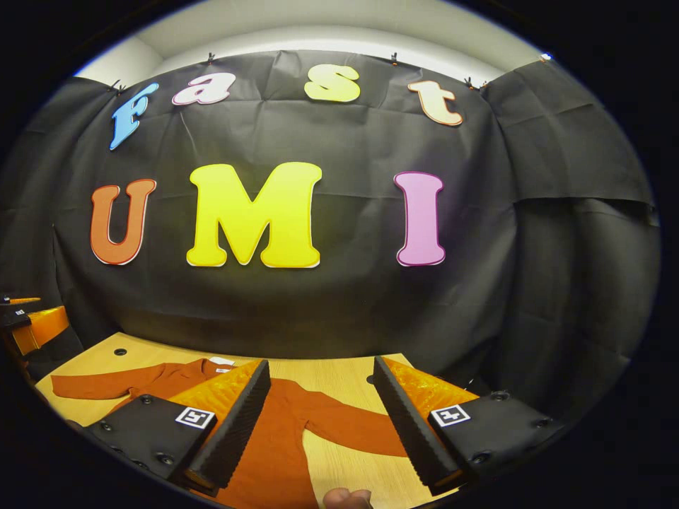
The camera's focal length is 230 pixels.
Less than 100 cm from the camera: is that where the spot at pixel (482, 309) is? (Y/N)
Y

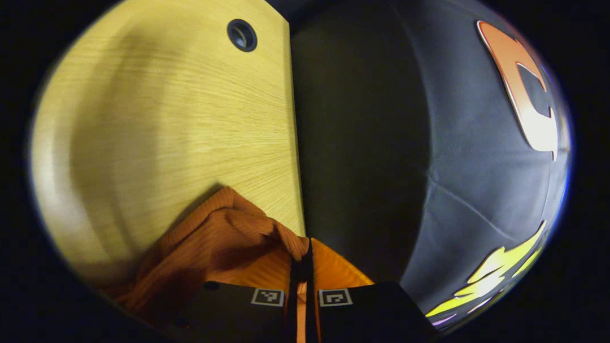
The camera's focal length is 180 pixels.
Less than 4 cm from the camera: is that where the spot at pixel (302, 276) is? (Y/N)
N

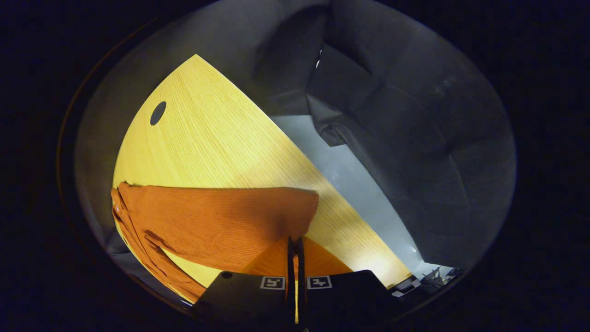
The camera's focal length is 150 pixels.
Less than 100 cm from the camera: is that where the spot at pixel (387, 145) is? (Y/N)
Y

